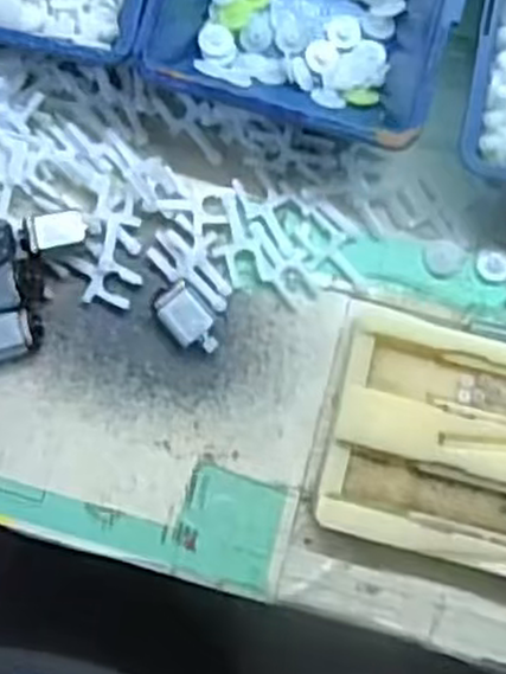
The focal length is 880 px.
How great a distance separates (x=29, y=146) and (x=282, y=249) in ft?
0.395

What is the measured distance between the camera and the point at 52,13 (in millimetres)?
354

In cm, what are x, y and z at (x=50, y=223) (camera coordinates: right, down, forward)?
(-8.6, -4.8, 36.5)

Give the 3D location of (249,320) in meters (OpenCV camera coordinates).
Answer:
(-0.002, -0.008, 0.385)

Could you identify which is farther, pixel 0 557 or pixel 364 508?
pixel 0 557

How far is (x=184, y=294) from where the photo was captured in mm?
371

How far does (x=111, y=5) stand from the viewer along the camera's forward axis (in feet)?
1.196

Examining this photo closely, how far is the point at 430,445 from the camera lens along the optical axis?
0.366m

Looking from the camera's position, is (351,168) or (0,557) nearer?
(351,168)

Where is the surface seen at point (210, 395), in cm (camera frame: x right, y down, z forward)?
(-1.8, 2.4, 38.3)

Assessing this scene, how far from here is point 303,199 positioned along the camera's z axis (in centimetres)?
38.7

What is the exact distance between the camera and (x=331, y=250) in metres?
0.388

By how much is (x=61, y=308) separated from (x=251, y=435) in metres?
0.099

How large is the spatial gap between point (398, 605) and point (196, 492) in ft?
0.313

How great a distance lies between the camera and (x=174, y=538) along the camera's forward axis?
1.237 feet

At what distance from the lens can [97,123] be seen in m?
0.383

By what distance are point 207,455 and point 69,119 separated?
0.159 meters

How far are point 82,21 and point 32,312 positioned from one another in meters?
0.125

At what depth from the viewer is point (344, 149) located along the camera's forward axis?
39.0cm

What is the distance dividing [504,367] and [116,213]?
0.579ft
